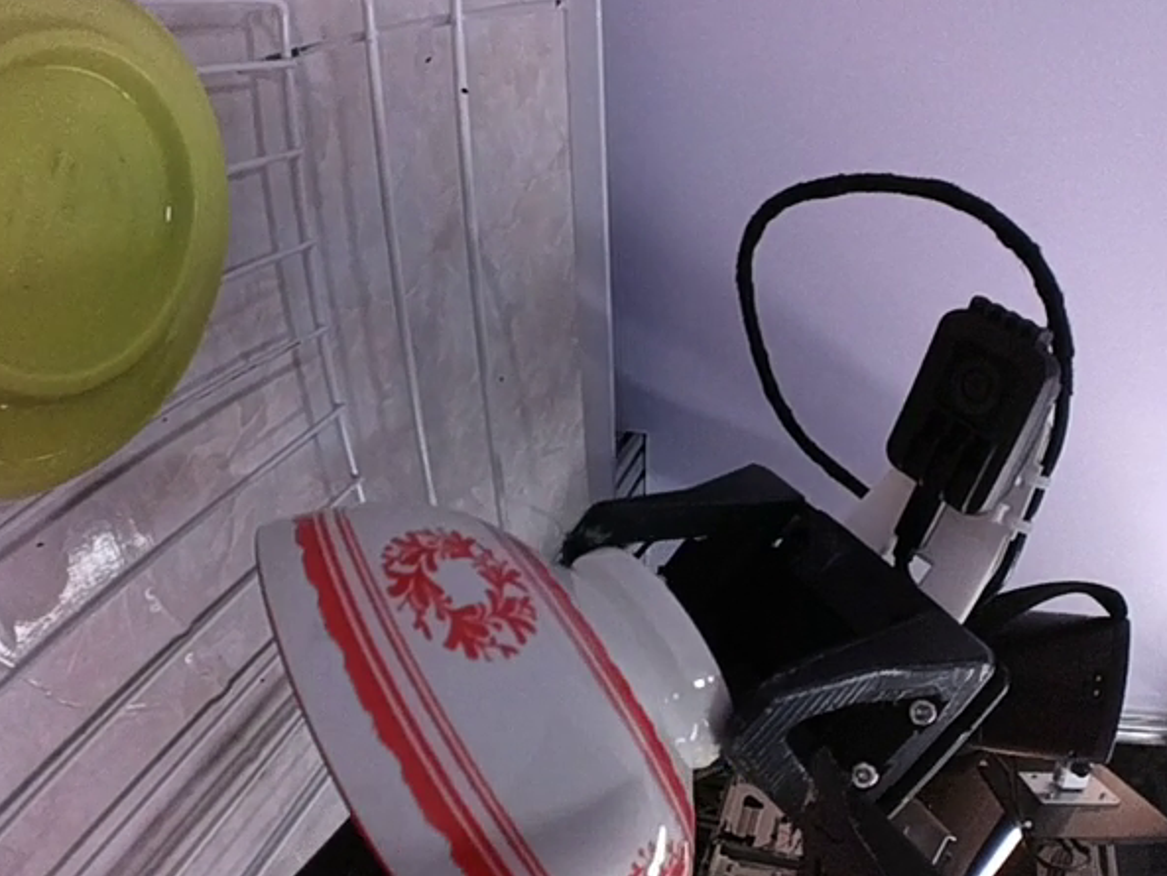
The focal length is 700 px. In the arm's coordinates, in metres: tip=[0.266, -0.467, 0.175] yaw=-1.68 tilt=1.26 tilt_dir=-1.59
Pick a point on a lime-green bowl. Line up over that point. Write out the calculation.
Lime-green bowl: at (101, 203)
Spot straight below the gripper: (36, 593)
Error right in the picture ≈ 0.002 m
Error up in the picture ≈ 0.091 m
Picture right, in the arm's axes = (cos(yaw), sin(yaw)) = (cos(-1.68), sin(-1.68)) = (-0.109, -0.994)
Picture up, in the arm's axes = (-sin(yaw), cos(yaw)) = (0.994, -0.109)
Move = error right · picture right + error up · picture up = 0.002 · (-0.109, -0.994) + 0.091 · (0.994, -0.109) = (0.090, -0.012) m
New position = tip + move = (0.266, -0.467) + (0.090, -0.012) = (0.356, -0.479) m
Distance to move = √(0.090² + (-0.012)²) = 0.091 m
Lined up to begin with (within 0.02 m)? 0.091 ≥ 0.02, so no
